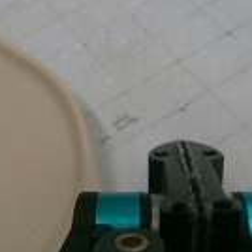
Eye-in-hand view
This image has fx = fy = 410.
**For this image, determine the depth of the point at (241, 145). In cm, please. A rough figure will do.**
About 13 centimeters.

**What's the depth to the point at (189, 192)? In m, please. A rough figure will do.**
Estimated at 0.08 meters.

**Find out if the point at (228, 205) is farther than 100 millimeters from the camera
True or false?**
False

